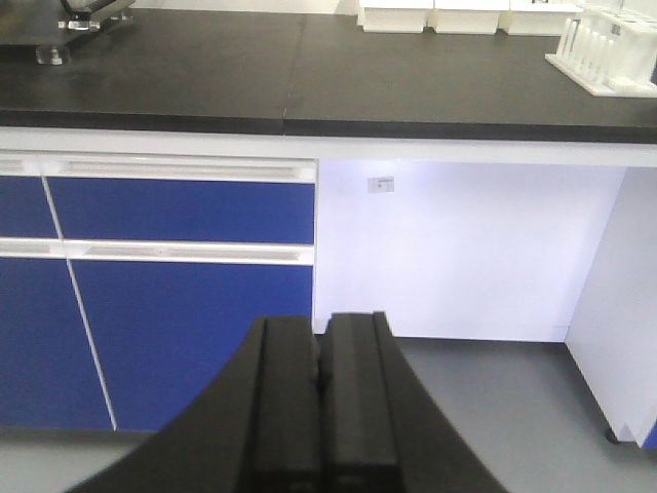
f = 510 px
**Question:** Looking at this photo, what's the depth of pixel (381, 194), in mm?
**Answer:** 1130 millimetres

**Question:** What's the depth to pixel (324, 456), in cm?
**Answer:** 8 centimetres

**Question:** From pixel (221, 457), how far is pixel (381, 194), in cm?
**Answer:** 108 centimetres

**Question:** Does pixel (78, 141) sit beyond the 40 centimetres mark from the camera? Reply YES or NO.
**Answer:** YES

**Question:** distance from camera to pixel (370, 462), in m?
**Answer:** 0.07 metres

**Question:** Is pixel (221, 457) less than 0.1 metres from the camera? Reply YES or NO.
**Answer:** YES

